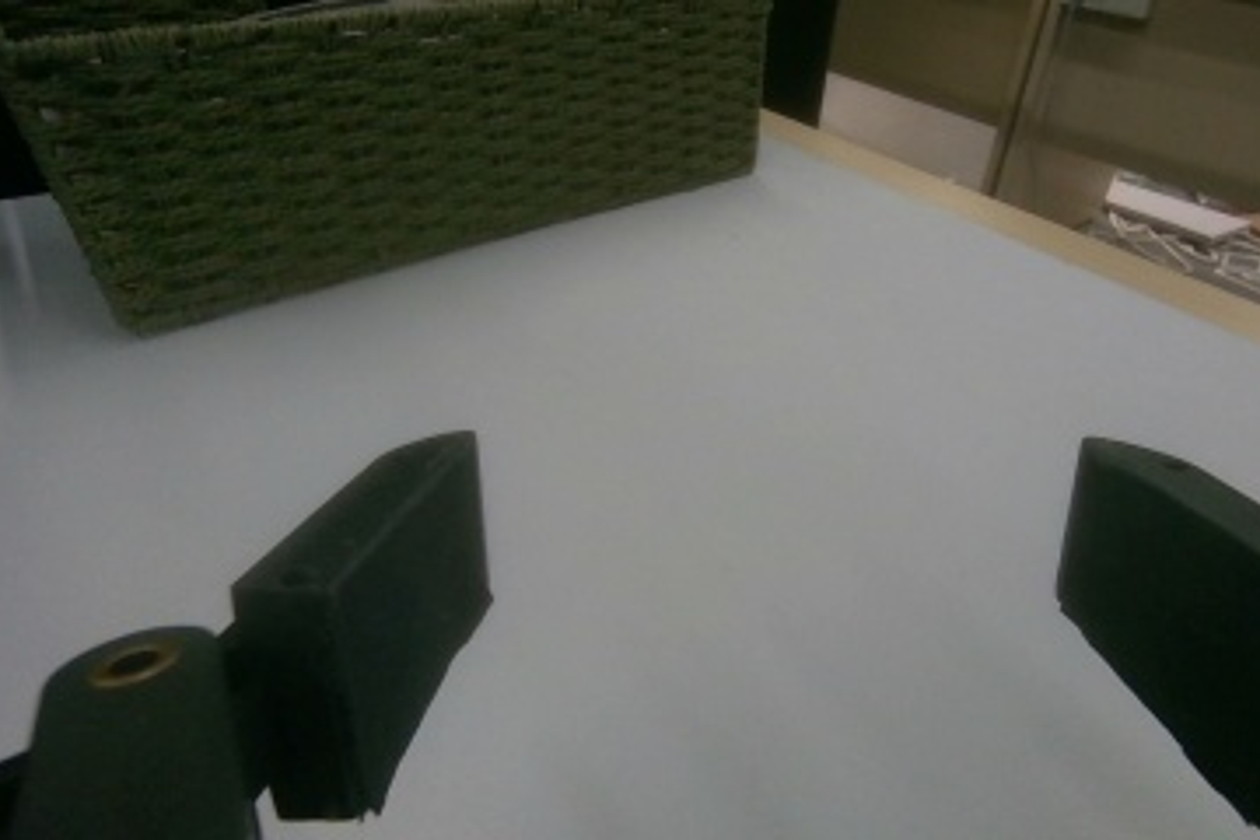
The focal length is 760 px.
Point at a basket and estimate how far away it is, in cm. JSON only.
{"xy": [278, 155], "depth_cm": 33.5}
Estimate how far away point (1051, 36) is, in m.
1.449
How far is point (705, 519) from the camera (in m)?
0.265
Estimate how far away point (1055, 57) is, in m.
1.463
